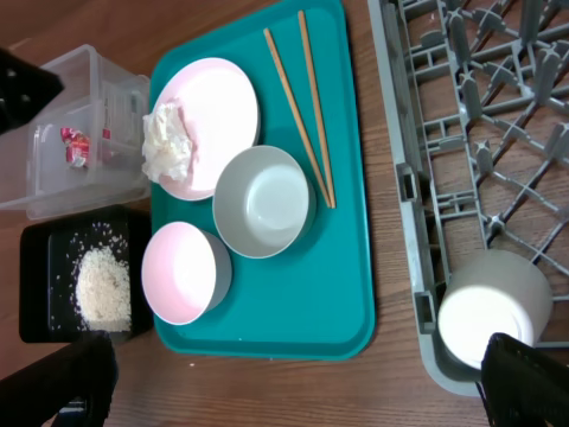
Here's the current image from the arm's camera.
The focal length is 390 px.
Find how much deeper point 313,171 is than the small white cup at 494,311 in this image. Use a full sentence.
Compared with the small white cup at 494,311, point 313,171 is farther from the lens by 19.8 centimeters.

Find the depth of point 392,329. Use a full sentence.
The estimated depth of point 392,329 from the camera is 37.5 centimeters.

distance the small white cup at 494,311 and point 313,171
Use a full sentence.
The real-world distance between the small white cup at 494,311 and point 313,171 is approximately 24.5 centimeters.

Report the point-to-point distance between point 282,224 and point 538,394. Tell me briefly.
Straight-line distance, point 282,224 to point 538,394: 37.2 centimeters.

Between point 288,318 and point 392,329, what's the distance? Use a full sentence.
Measured in 3D, the distance from point 288,318 to point 392,329 is 11.7 centimeters.

From the viewpoint of this shot, is point 363,305 under 20 centimeters away?
no

Work out how far point 288,318 is from the camera's viewpoint. Use a full sentence.
The z-distance from the camera to point 288,318 is 43.1 centimeters.

What is the distance between the camera and point 538,394? Use a full sentence.
The distance between the lens and point 538,394 is 7.2 centimeters.

